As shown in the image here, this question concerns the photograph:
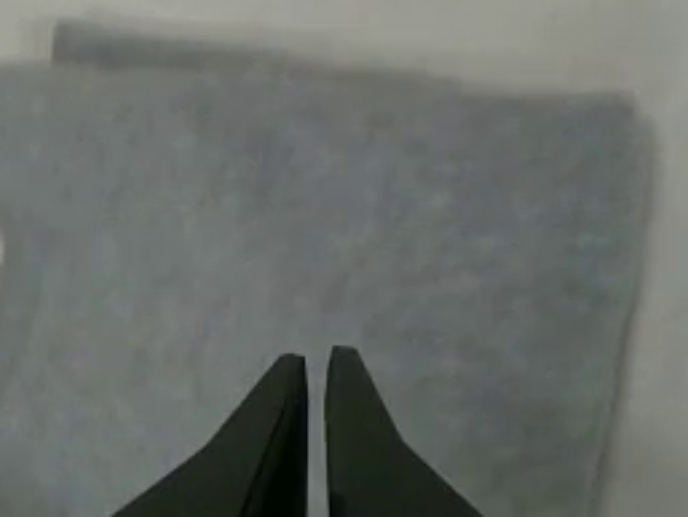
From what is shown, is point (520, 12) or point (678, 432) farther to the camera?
point (520, 12)

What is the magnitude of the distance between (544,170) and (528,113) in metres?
0.01

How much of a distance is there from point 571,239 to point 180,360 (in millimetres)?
118

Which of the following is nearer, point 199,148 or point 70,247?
point 199,148

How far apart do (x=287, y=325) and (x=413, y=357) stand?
0.123 feet

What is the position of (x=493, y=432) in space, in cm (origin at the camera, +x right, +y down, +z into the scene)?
(3.5, 4.0, 24.5)

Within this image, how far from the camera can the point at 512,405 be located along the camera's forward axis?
243 mm

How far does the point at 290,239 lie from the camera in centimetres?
27.1

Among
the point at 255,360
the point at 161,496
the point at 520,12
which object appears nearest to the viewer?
the point at 161,496

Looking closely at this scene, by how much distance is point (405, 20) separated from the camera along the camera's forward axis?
0.909 feet

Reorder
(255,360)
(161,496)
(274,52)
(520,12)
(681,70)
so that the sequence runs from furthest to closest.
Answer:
(274,52)
(255,360)
(520,12)
(681,70)
(161,496)

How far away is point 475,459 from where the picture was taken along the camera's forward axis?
0.808 ft

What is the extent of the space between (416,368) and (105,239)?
0.11 meters

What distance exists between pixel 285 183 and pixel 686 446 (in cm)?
11.6

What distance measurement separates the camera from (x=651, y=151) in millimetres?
237

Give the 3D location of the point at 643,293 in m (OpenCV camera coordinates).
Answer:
(0.068, 0.008, 0.238)

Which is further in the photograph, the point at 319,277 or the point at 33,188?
the point at 33,188

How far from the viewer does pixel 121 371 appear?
0.31 meters

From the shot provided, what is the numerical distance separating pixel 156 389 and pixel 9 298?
0.07 m

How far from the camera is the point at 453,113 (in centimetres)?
25.4

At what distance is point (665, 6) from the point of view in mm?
235

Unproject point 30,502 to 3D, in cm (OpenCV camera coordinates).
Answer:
(-9.9, 7.7, 33.5)

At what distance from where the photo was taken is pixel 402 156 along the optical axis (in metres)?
0.26
